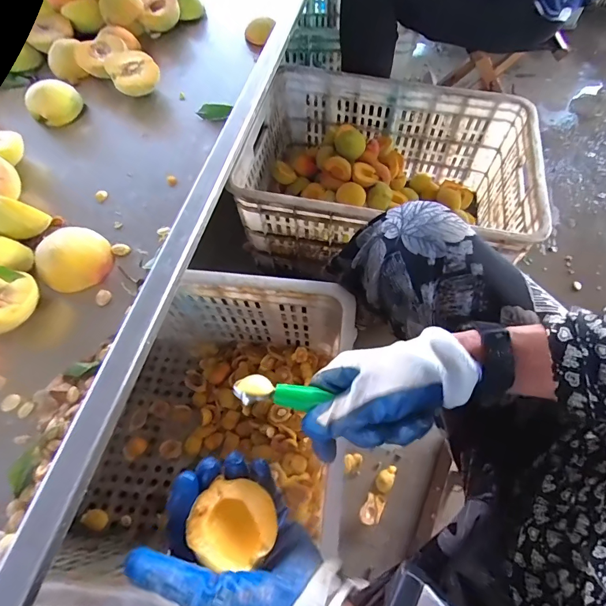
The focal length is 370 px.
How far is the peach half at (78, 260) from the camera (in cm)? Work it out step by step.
Opposite edges: (34, 260), (113, 260)
True size ≈ 7.6 cm
Apparent size = 113 − 34 = 79 px
Depth = focal length × true size ÷ apparent size = 370 × 7.6 ÷ 79 = 35.6 cm
